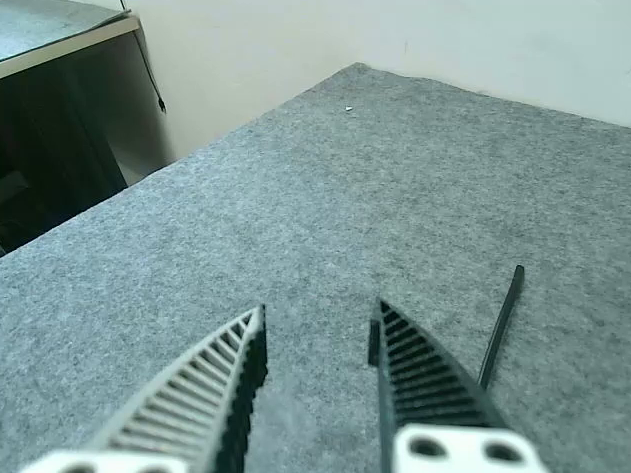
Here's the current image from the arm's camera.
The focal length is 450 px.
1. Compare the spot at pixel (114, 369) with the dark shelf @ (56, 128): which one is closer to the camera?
The spot at pixel (114, 369).
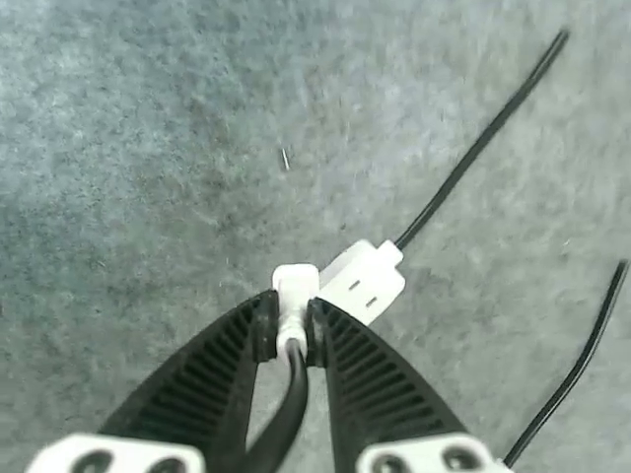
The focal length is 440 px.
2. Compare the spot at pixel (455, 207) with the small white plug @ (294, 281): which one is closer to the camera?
The small white plug @ (294, 281).
